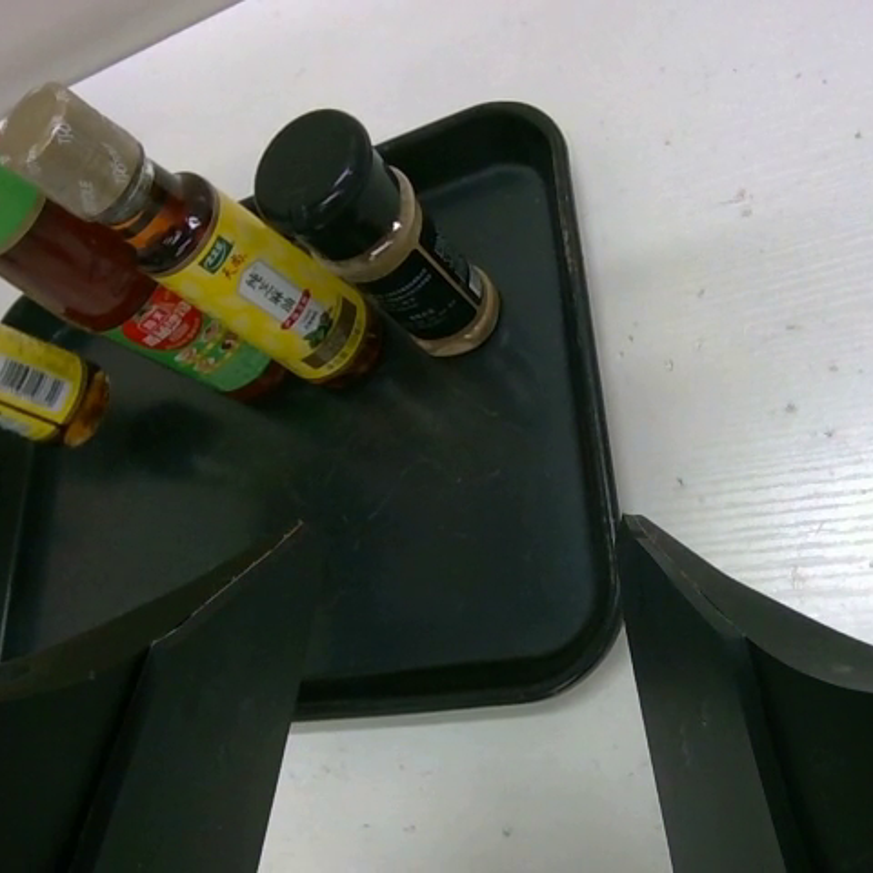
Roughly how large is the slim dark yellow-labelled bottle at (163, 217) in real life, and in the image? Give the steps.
Physical size ≈ 15.0 cm
Edges: (13, 110), (371, 366)
Size in the image = √((371 − 13)² + (366 − 110)²) = 440 px
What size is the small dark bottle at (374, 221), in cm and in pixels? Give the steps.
Physical size ≈ 10.7 cm
Edges: (273, 139), (496, 321)
Size in the image = √((496 − 273)² + (321 − 139)²) = 288 px
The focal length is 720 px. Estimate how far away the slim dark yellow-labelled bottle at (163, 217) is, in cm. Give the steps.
Depth = focal length × physical size / size in the image = 720 × 15.0 / 440 = 24.5 cm
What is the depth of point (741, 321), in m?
0.26
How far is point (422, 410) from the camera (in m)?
0.30
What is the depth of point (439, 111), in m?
0.35
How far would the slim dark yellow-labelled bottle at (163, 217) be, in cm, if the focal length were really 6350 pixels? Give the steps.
Depth = focal length × physical size / size in the image = 6350 × 15.0 / 440 = 216.5 cm
